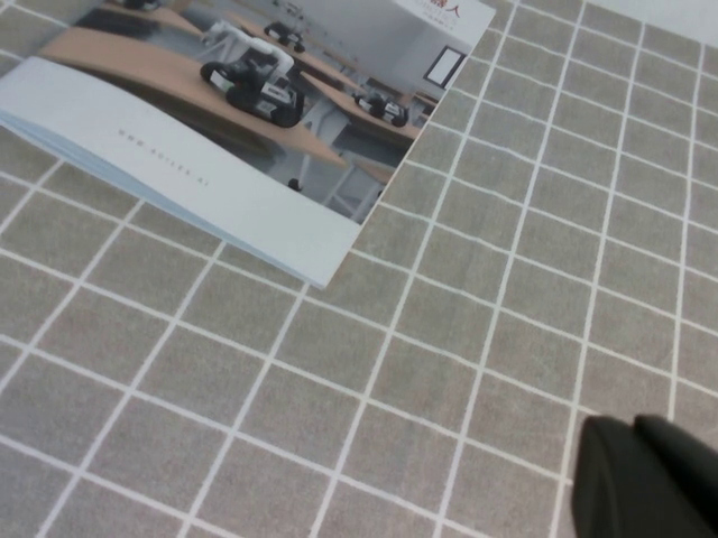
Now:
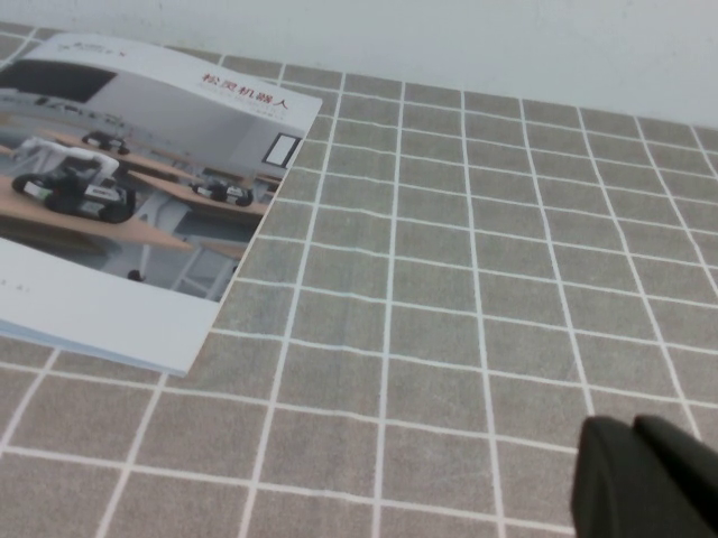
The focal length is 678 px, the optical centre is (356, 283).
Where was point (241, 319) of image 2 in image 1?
[377, 245]
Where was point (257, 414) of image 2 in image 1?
[377, 338]
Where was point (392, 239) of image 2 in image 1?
[530, 187]
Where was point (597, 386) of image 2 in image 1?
[685, 379]
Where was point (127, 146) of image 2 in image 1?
[303, 43]
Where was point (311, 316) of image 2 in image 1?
[438, 254]
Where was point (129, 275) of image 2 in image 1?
[289, 183]
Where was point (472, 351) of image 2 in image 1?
[578, 320]
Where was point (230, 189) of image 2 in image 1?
[388, 106]
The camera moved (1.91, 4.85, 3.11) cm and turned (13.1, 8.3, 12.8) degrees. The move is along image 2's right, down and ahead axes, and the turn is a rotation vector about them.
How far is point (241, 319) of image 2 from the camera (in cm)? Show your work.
Match in image 1: (377, 245)
Lens distortion: small
With the camera's turn undone = (377, 245) rotated by (-13.1, -8.3, -12.8) degrees = (287, 408)
Disparity in y = 408 − 319 = 89 px
Pixels from centre = 408 − 283 = 125 px
Depth = (focal length × move down − pixels from centre × move ahead) ÷ disparity = (678 × 4.85 − 125 × 3.11) ÷ 89 = (3288.3 − 388.75) ÷ 89 = 2899.55 ÷ 89 = 32.6 cm
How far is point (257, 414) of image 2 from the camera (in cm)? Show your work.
Match in image 1: (377, 338)
Lens distortion: small
With the camera's turn undone = (377, 338) rotated by (-13.1, -8.3, -12.8) degrees = (308, 504)
Disparity in y = 504 − 414 = 90 px
Pixels from centre = 504 − 283 = 221 px
Depth = (focal length × move down − pixels from centre × move ahead) ÷ disparity = (678 × 4.85 − 221 × 3.11) ÷ 90 = (3288.3 − 687.31) ÷ 90 = 2600.99 ÷ 90 = 28.9 cm
